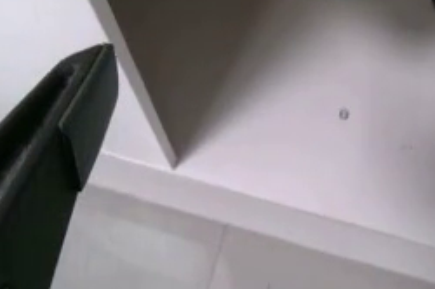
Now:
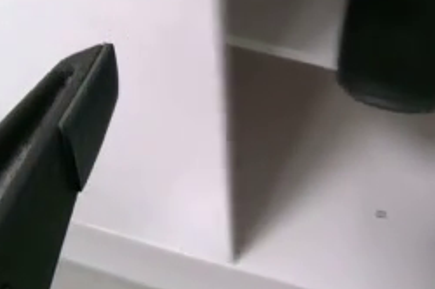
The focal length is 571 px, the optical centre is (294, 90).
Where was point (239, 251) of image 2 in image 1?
[180, 155]
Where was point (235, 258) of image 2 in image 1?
[176, 163]
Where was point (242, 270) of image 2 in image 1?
[187, 176]
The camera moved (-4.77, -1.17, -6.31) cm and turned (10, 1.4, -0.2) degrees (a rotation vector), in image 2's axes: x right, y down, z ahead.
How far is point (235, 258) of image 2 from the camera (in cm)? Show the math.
Same point in image 1: (176, 163)
Lens distortion: small
With the camera's turn undone = (176, 163) rotated by (-10, -1.4, 0.2) degrees = (156, 268)
Shift in x = 156 - 235 = -79 px
Pixels from centre = 156 - 294 = -138 px
Depth = (focal length * move right - pixels from centre * move ahead) / shift = (571 * (-4.77) - (-138) * (-6.31)) / (-79) = (-2723.67 - 870.78) / (-79) = -3594.45 / (-79) = 45.5 cm
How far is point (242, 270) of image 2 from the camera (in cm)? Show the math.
Same point in image 1: (187, 176)
Lens distortion: small
With the camera's turn undone = (187, 176) rotated by (-10, -1.4, 0.2) degrees = (167, 282)
Shift in x = 167 - 242 = -75 px
Pixels from centre = 167 - 294 = -127 px
Depth = (focal length * move right - pixels from centre * move ahead) / shift = (571 * (-4.77) - (-127) * (-6.31)) / (-75) = (-2723.67 - 801.37) / (-75) = -3525.04 / (-75) = 47.0 cm
